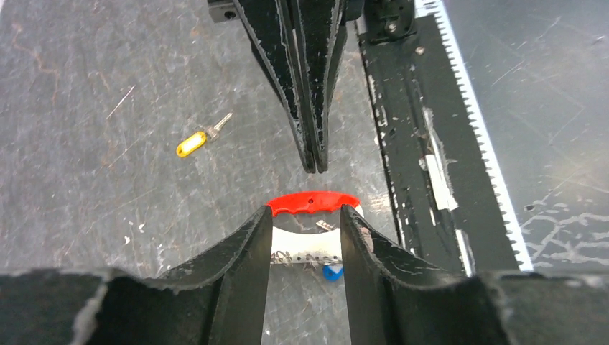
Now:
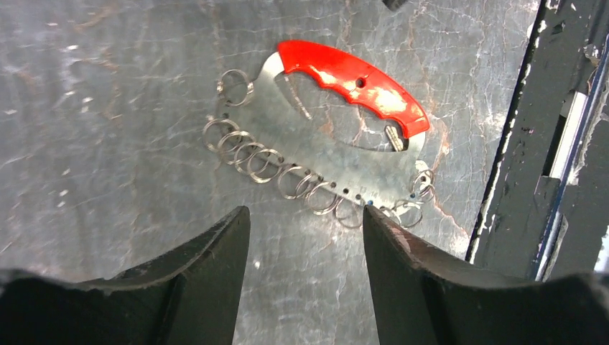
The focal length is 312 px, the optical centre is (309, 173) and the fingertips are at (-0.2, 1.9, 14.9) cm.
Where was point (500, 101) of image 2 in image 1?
[378, 181]
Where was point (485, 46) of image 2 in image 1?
[354, 158]
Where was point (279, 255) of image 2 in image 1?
[279, 322]
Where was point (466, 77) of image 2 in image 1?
[351, 178]
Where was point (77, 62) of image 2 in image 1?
[163, 250]
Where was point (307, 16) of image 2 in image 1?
[256, 187]
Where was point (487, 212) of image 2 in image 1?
[405, 248]
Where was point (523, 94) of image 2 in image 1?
[390, 171]
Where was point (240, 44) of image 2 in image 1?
[230, 213]
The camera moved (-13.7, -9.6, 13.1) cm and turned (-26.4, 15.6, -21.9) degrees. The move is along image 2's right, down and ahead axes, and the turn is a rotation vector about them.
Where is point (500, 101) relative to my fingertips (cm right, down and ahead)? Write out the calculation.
Match in image 1: (378, 181)
Lens distortion: small
With the camera's turn undone = (378, 181) rotated by (26.4, -15.6, 21.9) degrees = (315, 44)
Disparity in x = 315 − 500 = -185 px
Pixels from centre = 315 − 309 = 6 px
Depth = (focal length × move right − pixels from centre × move ahead) / disparity = (312 × (-13.7) − 6 × 13.1) / (-185) = (-4274.4 − 78.6) / (-185) = -4353 / (-185) = 23.5 cm
Right of the camera ≈ 14.6 cm
Down from the camera ≈ -5.5 cm
From the fingertips = (right, down, depth) − fingertips = (14.6, -5.5, 23.5) − (-0.2, 1.9, 14.9) = (14.8, -7.4, 8.6) cm
If I closed now, would that point be between the fingertips? no
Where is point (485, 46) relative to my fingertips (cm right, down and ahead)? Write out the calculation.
Match in image 1: (354, 158)
Lens distortion: small
With the camera's turn undone = (354, 158) rotated by (26.4, -15.6, 21.9) degrees = (302, 7)
Disparity in x = 302 − 485 = -183 px
Pixels from centre = 302 − 309 = -7 px
Depth = (focal length × move right − pixels from centre × move ahead) / disparity = (312 × (-13.7) − (-7) × 13.1) / (-183) = (-4274.4 − (-91.7)) / (-183) = -4182.7 / (-183) = 22.9 cm
Right of the camera ≈ 13.1 cm
Down from the camera ≈ -9.4 cm
From the fingertips = (right, down, depth) − fingertips = (13.1, -9.4, 22.9) − (-0.2, 1.9, 14.9) = (13.3, -11.3, 8.0) cm
If I closed now, would that point be between the fingertips? no
